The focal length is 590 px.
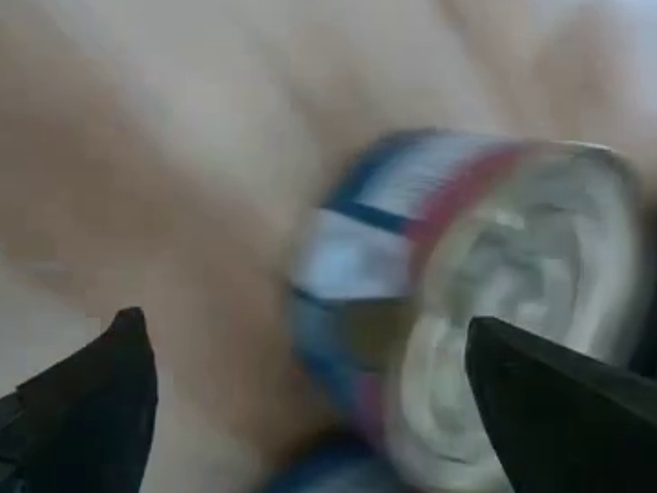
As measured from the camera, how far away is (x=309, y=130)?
0.439 feet

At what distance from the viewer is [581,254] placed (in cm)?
13.6

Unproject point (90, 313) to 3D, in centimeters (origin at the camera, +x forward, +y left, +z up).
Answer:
(11.4, 4.8, -1.3)

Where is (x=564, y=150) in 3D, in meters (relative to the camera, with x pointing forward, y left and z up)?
(0.124, -0.047, 0.019)

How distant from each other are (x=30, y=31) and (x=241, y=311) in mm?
74

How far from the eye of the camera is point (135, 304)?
0.120 metres

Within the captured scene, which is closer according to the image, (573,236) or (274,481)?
(573,236)

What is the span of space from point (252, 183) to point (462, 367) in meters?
0.059

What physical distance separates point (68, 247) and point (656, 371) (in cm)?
24.0

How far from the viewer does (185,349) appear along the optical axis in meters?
0.131

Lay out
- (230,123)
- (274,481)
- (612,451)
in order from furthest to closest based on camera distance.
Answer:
(274,481) → (230,123) → (612,451)

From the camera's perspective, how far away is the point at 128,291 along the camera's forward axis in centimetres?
11.8

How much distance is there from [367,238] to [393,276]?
11mm

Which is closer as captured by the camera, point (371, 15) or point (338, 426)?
point (371, 15)

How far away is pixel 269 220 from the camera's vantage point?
5.29 inches

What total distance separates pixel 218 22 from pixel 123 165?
0.109ft

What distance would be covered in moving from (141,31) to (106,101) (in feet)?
0.046

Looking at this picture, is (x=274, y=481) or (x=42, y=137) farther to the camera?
(x=274, y=481)

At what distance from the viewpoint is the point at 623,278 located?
0.147 meters

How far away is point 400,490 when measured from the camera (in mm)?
152

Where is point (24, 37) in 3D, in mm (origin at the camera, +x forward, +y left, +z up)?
(92, 50, 35)

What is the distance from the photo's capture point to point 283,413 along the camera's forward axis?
15.6 cm

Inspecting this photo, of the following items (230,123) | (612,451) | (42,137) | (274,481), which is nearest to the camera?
(612,451)
